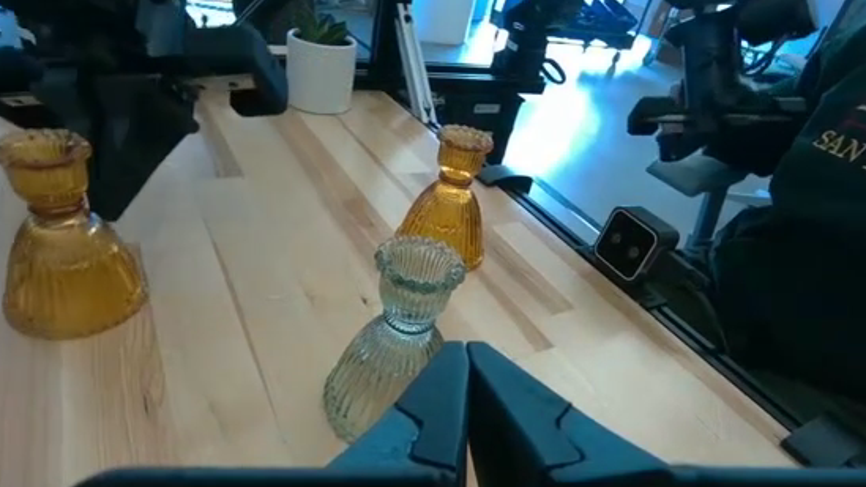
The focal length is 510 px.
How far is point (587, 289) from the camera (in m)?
0.398
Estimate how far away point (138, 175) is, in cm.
29.8
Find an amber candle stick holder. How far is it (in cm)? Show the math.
Position in the image: (76, 292)
Endpoints: (59, 130), (78, 336)
Size in pixels = √((78 - 59)² + (336 - 130)²) = 207 px
Real size ≈ 10.5 cm
Depth = focal length × real size / size in pixels = 510 × 10.5 / 207 = 25.9 cm
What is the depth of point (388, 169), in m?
0.510
